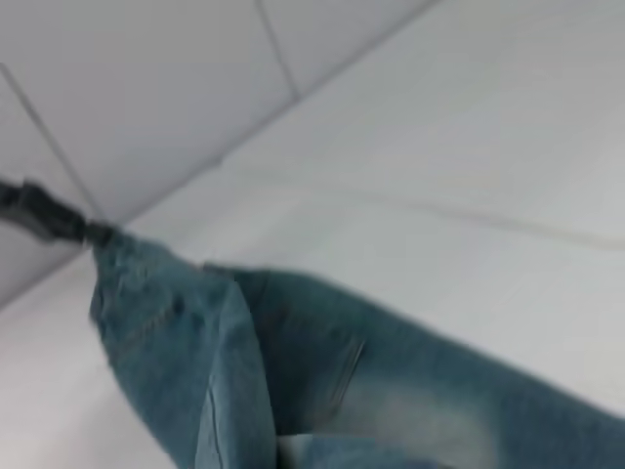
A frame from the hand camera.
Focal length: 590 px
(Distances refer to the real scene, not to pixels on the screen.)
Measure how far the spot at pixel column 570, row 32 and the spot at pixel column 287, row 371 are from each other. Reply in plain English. The 3D distance between the spot at pixel column 570, row 32 and the spot at pixel column 287, row 371 comes to 24.7 inches.
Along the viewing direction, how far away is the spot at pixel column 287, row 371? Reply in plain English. The camera's distance to the spot at pixel column 287, row 371 comes out to 18.6 inches.
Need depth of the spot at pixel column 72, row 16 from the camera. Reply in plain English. The spot at pixel column 72, row 16 lies at roughly 30.6 inches from the camera.
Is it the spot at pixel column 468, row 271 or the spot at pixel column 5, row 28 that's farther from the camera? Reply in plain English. Comparing the spot at pixel column 468, row 271 with the spot at pixel column 5, row 28, the object at greater depth is the spot at pixel column 5, row 28.
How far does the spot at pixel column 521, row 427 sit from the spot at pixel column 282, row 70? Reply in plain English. The distance separating the spot at pixel column 282, row 70 and the spot at pixel column 521, row 427 is roughly 30.0 inches.
